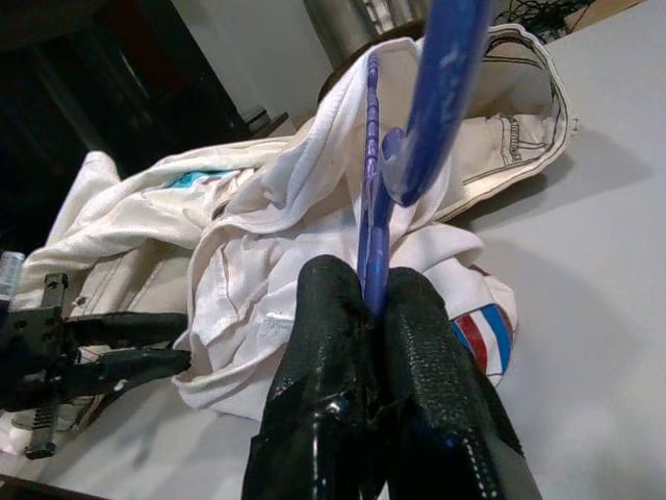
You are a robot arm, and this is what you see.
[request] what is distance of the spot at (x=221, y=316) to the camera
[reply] 9.5 inches
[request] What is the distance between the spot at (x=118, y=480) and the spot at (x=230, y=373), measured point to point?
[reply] 5.2 inches
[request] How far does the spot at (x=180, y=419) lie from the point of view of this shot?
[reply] 12.0 inches
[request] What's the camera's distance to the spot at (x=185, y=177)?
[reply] 17.7 inches
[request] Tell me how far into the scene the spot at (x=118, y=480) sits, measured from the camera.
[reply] 11.1 inches
